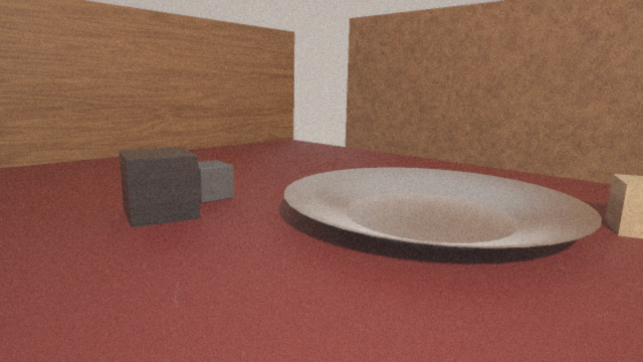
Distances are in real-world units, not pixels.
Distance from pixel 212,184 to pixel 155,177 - 8.1 centimeters
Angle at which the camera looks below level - 12 deg
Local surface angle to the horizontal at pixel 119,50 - 90 deg
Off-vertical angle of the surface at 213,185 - 0 deg
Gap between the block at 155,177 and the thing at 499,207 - 7.2 centimeters
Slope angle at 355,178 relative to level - 20 deg
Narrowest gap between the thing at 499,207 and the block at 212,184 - 6.4 centimeters
